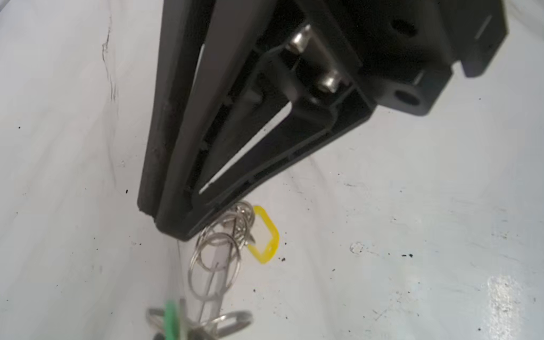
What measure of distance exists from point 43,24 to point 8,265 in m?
0.324

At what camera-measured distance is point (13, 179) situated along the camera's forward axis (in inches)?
12.40

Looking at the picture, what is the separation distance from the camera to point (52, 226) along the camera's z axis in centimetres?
29.2

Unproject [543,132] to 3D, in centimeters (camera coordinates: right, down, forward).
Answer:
(20.0, -2.9, 34.2)

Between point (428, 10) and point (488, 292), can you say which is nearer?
point (428, 10)

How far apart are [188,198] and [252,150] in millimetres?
30

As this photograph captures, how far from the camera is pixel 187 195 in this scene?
0.378ft

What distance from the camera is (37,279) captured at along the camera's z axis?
27.0 cm

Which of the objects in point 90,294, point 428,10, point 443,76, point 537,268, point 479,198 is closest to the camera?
point 428,10

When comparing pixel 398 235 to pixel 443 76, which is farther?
pixel 398 235

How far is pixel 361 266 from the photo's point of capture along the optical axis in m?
0.287

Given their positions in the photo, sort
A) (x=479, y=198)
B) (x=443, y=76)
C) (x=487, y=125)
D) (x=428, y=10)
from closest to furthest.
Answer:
(x=428, y=10), (x=443, y=76), (x=479, y=198), (x=487, y=125)

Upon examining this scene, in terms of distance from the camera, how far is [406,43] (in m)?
0.112

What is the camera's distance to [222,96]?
3.96 inches

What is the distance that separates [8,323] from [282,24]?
1.002ft

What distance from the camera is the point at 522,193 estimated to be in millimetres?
316

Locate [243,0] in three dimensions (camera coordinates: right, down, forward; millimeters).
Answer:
(-8, -42, 93)

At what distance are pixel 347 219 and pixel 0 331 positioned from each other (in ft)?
0.945

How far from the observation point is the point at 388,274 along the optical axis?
285mm

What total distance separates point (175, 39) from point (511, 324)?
269mm

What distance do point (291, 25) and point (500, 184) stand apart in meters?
0.274

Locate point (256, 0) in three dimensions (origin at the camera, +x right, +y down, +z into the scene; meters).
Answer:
(-0.005, -0.040, 0.090)

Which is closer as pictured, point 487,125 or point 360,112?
point 360,112
